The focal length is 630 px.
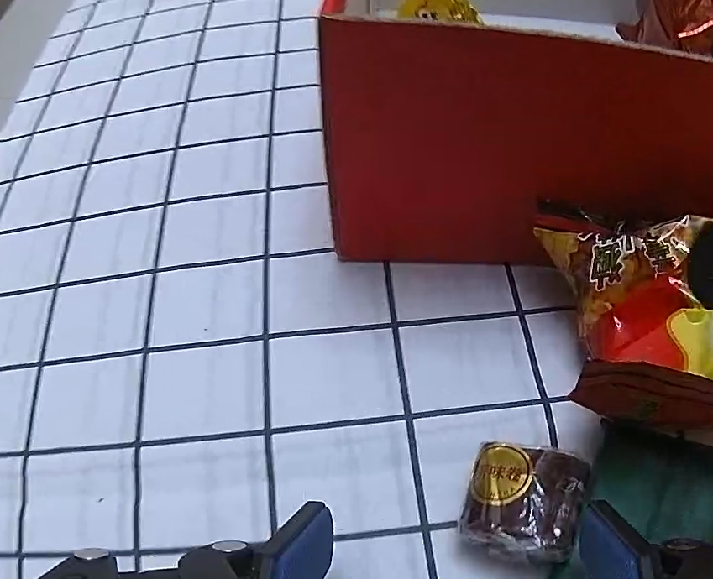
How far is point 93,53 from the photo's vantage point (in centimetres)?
36.9

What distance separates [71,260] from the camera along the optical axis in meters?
0.263

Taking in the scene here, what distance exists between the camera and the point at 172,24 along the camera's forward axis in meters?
0.380

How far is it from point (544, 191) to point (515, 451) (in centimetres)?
9.0

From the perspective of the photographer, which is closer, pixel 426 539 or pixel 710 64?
pixel 710 64

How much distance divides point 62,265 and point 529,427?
20.8cm

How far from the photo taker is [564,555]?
0.159m

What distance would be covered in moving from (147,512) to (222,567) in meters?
0.119

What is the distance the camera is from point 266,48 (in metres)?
0.351

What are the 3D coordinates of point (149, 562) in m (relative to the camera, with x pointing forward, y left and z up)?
(0.184, 0.071, -0.086)

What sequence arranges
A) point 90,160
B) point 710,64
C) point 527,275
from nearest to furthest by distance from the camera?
point 710,64 → point 527,275 → point 90,160

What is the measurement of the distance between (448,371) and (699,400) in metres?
0.089

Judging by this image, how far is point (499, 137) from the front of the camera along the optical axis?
0.189m

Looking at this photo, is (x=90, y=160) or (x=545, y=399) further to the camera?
(x=90, y=160)

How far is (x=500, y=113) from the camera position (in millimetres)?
181

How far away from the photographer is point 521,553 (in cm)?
16.0

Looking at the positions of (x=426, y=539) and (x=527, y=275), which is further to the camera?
(x=527, y=275)

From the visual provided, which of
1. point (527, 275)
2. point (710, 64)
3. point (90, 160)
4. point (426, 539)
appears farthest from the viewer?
point (90, 160)

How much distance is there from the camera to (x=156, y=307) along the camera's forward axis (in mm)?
244

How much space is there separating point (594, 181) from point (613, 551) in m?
0.133

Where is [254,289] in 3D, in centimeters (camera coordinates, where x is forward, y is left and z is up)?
(24.6, 4.0, 0.1)

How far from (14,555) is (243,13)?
1.099 ft

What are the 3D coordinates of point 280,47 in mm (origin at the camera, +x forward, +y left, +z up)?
(351, 48, 143)
